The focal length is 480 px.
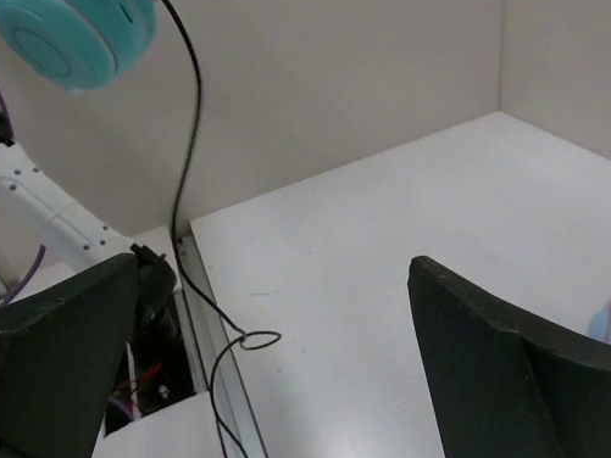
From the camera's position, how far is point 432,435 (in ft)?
1.620

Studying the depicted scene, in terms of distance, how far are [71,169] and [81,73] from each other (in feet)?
1.921

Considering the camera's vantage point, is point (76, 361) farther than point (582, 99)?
No

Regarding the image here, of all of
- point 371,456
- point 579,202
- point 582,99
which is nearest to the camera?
point 371,456

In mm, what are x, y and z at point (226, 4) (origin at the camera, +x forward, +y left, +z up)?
(727, 124, 353)

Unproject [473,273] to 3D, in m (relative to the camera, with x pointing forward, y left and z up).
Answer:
(0.659, -0.228, -0.060)

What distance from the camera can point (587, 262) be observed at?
0.637 m

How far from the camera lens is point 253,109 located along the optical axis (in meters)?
0.832

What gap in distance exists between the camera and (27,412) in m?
0.088

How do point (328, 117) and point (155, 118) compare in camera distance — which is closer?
point (155, 118)

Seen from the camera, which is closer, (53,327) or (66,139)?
(53,327)

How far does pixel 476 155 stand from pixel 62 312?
89.2 centimetres

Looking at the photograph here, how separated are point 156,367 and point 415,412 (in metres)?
0.322

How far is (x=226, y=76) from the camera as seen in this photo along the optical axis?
2.574 feet

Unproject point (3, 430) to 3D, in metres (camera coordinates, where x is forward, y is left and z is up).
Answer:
(0.081, 0.051, -0.034)

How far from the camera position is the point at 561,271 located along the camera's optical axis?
0.636 m

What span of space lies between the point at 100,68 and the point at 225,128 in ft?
1.956

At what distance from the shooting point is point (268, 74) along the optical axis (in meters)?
0.812

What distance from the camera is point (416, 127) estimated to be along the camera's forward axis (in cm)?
97.7

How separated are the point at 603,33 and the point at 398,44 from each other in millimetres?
322

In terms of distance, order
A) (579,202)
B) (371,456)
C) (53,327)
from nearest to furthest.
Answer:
(53,327) < (371,456) < (579,202)

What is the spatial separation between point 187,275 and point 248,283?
0.117m

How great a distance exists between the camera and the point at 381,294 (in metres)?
0.660
